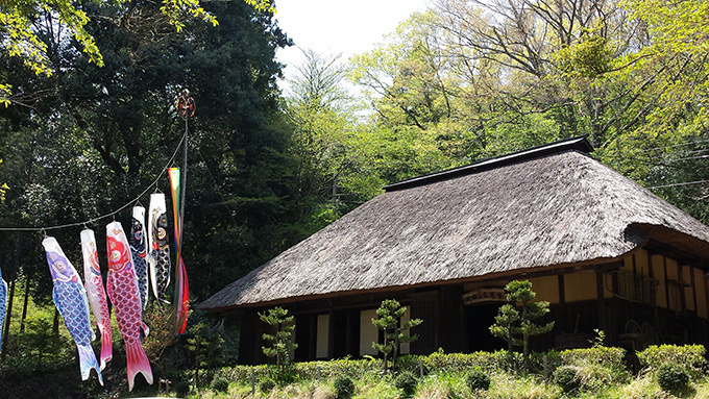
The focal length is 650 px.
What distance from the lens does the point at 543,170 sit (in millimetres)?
16391

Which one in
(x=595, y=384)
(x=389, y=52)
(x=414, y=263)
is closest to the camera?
(x=595, y=384)

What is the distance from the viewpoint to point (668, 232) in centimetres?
1273

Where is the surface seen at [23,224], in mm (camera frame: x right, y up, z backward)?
(-13216, -999, -25781)

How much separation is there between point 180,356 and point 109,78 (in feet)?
36.6

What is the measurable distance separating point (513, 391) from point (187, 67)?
18.9 metres

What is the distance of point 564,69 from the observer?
14.6 metres

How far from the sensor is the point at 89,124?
82.1 feet

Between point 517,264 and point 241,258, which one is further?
point 241,258

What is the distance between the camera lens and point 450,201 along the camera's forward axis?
1752cm

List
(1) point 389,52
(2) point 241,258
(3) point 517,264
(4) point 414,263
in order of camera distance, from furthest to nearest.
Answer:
(1) point 389,52
(2) point 241,258
(4) point 414,263
(3) point 517,264

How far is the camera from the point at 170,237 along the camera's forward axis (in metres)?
25.5

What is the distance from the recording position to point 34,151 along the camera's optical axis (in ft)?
92.3

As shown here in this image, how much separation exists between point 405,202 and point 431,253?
16.7 feet

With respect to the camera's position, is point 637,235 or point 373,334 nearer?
point 637,235

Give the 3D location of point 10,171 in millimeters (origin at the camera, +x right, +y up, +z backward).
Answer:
(-14796, 1212, -27812)

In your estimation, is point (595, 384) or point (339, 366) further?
point (339, 366)

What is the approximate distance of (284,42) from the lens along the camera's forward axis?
31297 mm

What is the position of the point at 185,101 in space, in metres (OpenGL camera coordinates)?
(-4.88, 2.82, -18.61)

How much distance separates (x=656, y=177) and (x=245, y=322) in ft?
52.4

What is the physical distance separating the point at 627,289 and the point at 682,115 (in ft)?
46.1

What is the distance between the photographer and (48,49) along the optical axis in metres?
23.5

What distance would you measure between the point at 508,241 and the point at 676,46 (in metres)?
5.17
